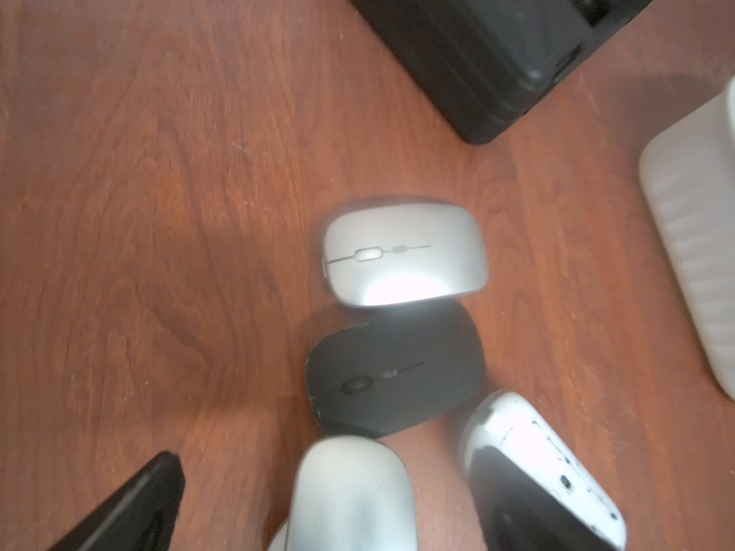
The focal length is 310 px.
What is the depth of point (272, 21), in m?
0.221
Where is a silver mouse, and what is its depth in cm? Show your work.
Pixel: (353, 509)
Edge pixels: (293, 493), (413, 493)
Apparent size = 413 - 293 = 120 px
True size ~ 5.4 cm
Depth = focal length * true size / apparent size = 310 * 5.4 / 120 = 13.9 cm
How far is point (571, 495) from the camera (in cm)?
16.9
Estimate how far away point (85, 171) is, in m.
0.174
